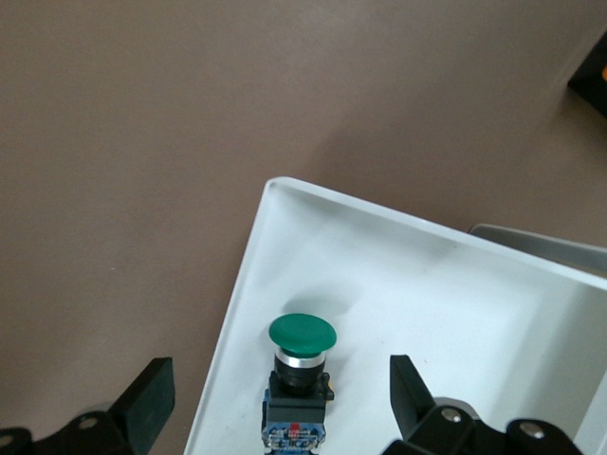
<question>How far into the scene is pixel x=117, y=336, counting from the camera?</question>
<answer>30.1cm</answer>
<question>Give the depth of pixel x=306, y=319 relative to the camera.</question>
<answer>21.4cm</answer>
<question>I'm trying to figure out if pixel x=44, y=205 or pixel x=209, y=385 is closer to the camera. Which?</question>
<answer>Pixel x=209, y=385</answer>
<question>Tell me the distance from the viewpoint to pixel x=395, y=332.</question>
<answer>23.5cm</answer>
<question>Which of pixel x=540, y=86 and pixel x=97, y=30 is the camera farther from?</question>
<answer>Pixel x=540, y=86</answer>
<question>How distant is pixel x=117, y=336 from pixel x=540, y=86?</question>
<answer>40.7cm</answer>
